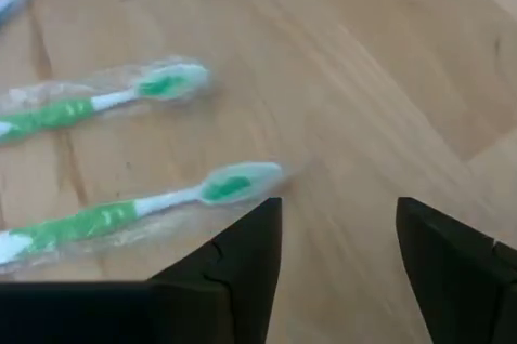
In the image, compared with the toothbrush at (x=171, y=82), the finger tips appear lower.
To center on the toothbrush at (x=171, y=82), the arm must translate left.
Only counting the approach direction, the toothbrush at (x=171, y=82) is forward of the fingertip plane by 67 mm.
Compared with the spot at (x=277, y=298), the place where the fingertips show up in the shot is higher.
